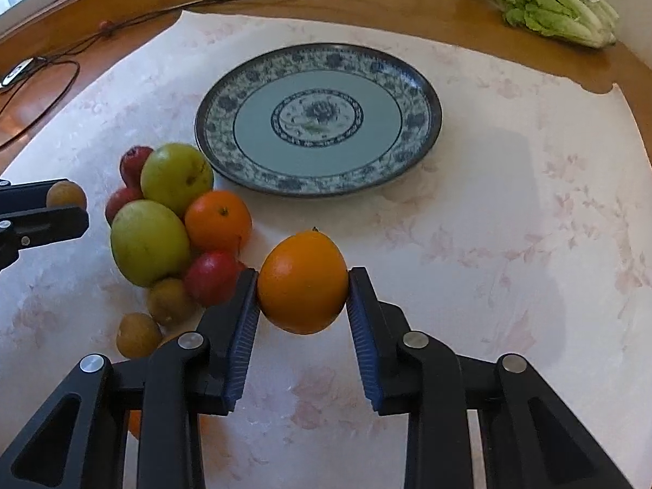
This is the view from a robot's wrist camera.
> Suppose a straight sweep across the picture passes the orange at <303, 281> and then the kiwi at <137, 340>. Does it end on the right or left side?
Left.
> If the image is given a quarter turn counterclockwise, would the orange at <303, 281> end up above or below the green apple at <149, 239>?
Above.
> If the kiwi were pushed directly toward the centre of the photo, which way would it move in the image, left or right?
Right.
